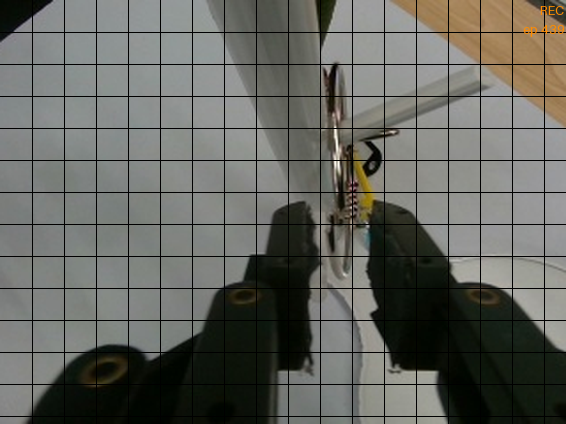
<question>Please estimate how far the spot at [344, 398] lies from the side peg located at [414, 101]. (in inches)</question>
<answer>7.4 in</answer>
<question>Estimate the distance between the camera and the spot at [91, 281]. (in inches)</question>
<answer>11.1 in</answer>
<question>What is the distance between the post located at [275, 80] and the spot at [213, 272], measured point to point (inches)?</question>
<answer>7.9 in</answer>
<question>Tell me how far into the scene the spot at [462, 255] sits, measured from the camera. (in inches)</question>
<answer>9.4 in</answer>
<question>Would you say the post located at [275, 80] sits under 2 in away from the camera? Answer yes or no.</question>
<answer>no</answer>
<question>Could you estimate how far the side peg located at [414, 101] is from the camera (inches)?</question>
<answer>4.2 in</answer>
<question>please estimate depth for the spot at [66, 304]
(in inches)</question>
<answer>11.0 in</answer>
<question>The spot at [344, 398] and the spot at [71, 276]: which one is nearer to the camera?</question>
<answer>the spot at [344, 398]</answer>
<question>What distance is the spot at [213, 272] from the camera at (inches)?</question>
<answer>10.5 in</answer>
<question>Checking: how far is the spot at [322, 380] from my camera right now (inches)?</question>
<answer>9.2 in</answer>
